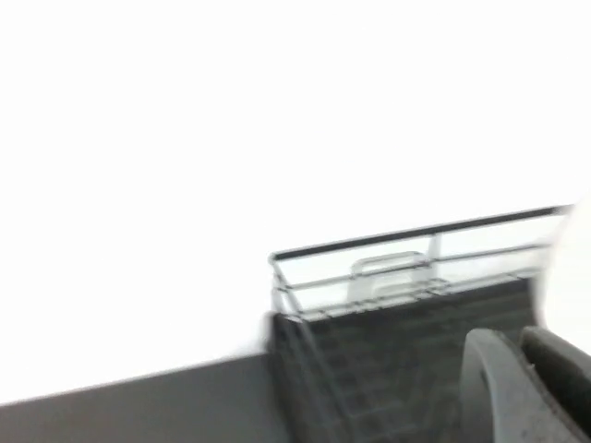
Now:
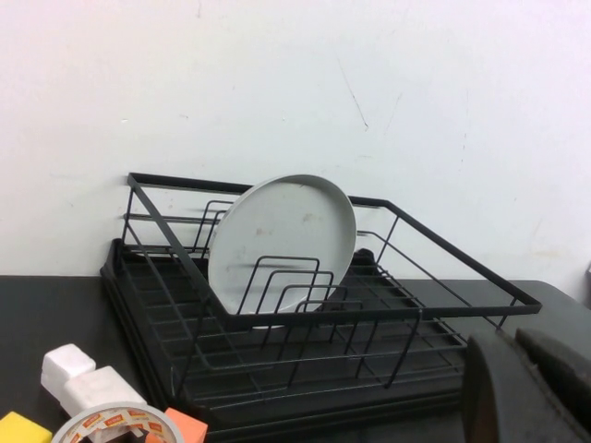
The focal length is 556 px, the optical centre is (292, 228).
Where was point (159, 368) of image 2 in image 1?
out of view
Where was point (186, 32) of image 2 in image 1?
[298, 106]
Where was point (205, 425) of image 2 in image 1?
out of view
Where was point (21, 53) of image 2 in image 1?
[145, 174]
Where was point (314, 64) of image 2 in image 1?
[452, 92]
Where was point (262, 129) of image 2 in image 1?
[401, 176]
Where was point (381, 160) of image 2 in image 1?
[557, 170]
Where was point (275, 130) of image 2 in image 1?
[417, 173]
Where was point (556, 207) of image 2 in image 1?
out of view
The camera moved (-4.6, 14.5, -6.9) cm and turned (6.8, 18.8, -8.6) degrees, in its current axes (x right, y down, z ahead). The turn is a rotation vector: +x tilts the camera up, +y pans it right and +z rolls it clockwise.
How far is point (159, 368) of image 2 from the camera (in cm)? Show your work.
In image 1: out of view, so can't triangulate
Depth by eye ~ 51.7 cm
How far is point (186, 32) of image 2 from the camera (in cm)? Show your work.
In image 1: (298, 106)
Lens distortion: small
Without the rotation = (298, 106) rotated by (-6.8, -18.8, 8.6) degrees = (126, 158)
Disparity in y = 158 - 32 = 126 px
Pixels from centre = 158 - 228 = -70 px
Depth = (focal length * move down - pixels from centre * move ahead) / disparity = (556 * 14.5 - (-70) * (-6.9)) / 126 = (8062 - 483) / 126 = 7579 / 126 = 60.2 cm
